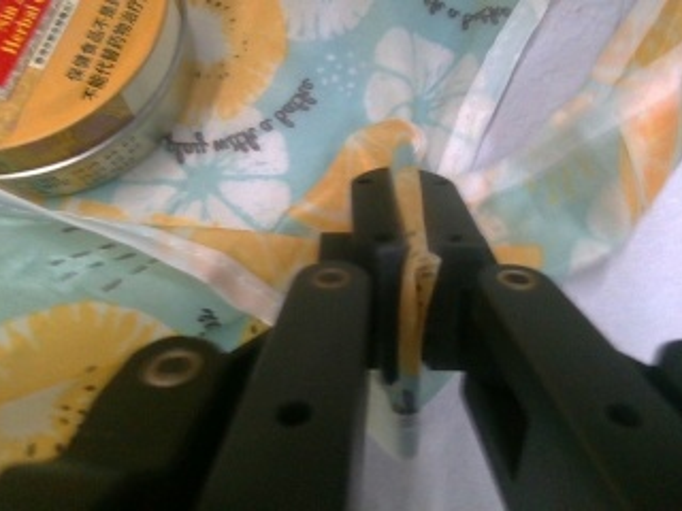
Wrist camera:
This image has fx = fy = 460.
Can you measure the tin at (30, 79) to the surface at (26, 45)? Approx. 0.8cm.
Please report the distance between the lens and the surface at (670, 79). Approx. 11.4cm.
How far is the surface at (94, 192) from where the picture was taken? Approx. 10.4cm.
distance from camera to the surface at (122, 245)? Approx. 10.2cm.
